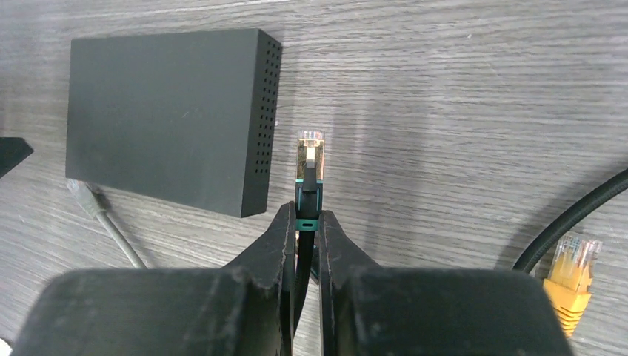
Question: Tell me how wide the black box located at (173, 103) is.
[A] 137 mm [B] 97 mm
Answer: [B]

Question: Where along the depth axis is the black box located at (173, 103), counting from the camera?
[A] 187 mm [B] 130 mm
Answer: [A]

